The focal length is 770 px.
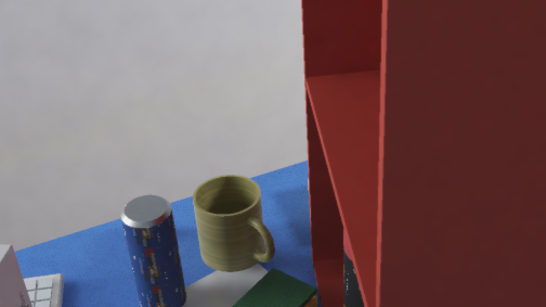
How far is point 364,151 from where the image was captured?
0.639 metres

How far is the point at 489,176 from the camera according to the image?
399mm

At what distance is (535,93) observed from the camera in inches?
14.70

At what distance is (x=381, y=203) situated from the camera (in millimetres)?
403

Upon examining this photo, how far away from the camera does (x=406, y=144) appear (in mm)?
383

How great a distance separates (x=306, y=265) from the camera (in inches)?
35.18

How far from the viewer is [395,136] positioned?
1.245ft

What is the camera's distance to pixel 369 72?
2.465 ft
